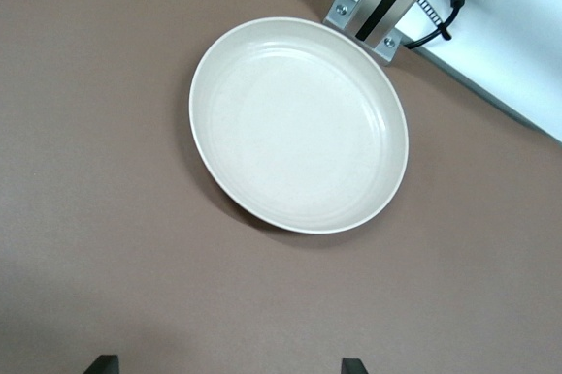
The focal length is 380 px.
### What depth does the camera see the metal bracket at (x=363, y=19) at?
36.1 centimetres

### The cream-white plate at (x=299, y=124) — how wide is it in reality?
19.7 centimetres

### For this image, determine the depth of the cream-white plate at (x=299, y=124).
33.9 centimetres

